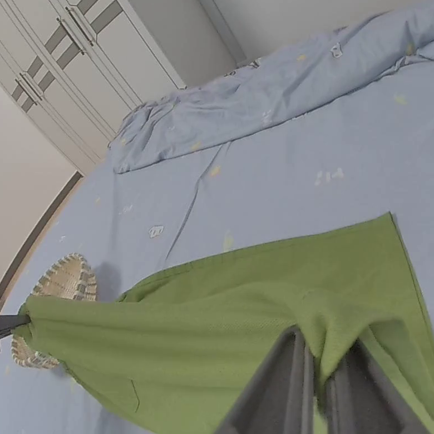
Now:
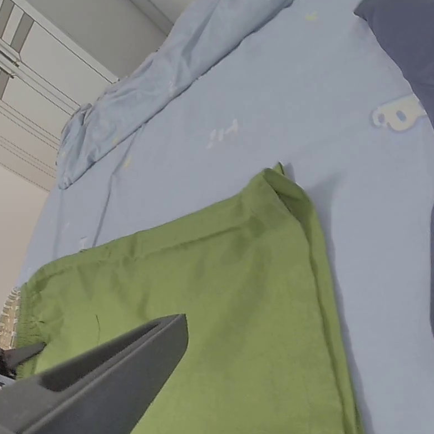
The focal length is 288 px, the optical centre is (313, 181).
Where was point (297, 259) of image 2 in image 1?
[401, 274]
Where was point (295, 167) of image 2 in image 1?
[398, 217]
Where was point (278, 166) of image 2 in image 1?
[389, 214]
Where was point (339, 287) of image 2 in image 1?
[427, 293]
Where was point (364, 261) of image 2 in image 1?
out of view
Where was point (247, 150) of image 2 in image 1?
[354, 195]
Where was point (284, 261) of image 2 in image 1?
[391, 274]
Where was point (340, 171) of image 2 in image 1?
[429, 225]
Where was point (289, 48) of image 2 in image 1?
[383, 122]
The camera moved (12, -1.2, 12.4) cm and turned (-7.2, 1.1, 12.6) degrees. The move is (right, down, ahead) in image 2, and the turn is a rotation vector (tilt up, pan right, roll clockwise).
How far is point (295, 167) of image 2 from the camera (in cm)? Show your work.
Match in image 1: (398, 217)
Lens distortion: small
With the camera's turn undone = (398, 217) rotated by (7.2, -1.1, -12.6) degrees = (394, 162)
Parallax in x = 394 - 295 = 99 px
Pixels from centre = 394 - 313 = 81 px
Depth = (focal length * move right - pixels from centre * move ahead) / parallax = (288 * 12 - 81 * 12.4) / 99 = (3456 - 1004.4) / 99 = 2451.6 / 99 = 24.8 cm
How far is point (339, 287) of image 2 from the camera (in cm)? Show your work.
Match in image 1: (427, 293)
Lens distortion: too large to triangulate
Estimated depth: about 17.5 cm
